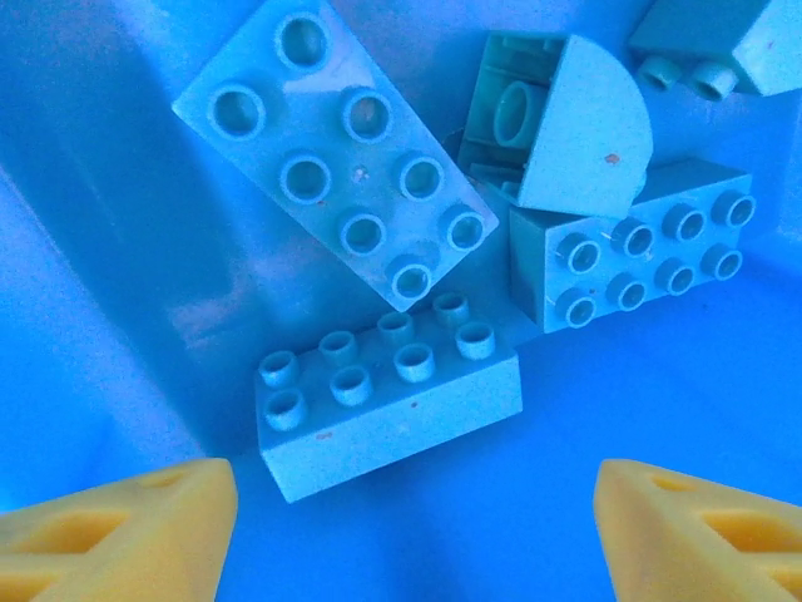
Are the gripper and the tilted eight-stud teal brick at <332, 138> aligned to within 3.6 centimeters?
No

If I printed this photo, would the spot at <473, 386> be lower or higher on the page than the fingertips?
The spot at <473, 386> is higher in the photo.

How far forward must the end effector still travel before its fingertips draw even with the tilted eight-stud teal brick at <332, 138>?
About 26 millimeters along the axis.

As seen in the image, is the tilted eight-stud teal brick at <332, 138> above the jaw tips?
Yes.

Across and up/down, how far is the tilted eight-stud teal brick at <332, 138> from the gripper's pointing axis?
Shift 15 millimeters left and 60 millimeters up.

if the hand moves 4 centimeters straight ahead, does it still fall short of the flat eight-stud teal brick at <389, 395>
No

